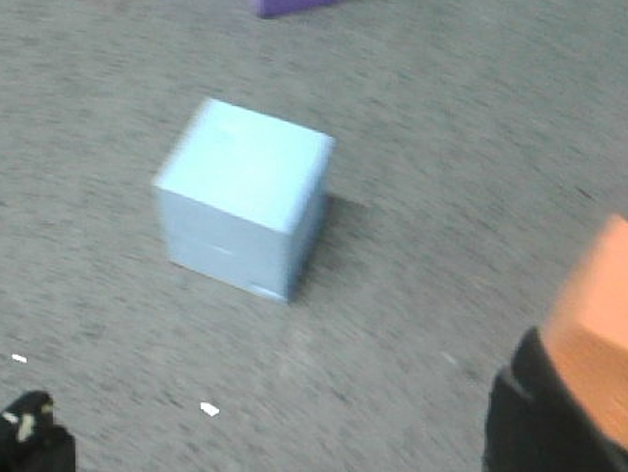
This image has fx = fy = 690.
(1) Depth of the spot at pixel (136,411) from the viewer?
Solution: Somewhere near 11.5 inches.
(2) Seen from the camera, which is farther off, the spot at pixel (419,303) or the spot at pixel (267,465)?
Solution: The spot at pixel (419,303), I'd say.
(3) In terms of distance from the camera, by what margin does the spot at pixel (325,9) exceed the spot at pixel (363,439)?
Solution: It's 6.7 inches farther away.
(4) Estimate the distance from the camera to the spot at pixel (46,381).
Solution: I'd say 11.7 inches.
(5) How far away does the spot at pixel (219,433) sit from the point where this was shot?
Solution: 11.5 inches.
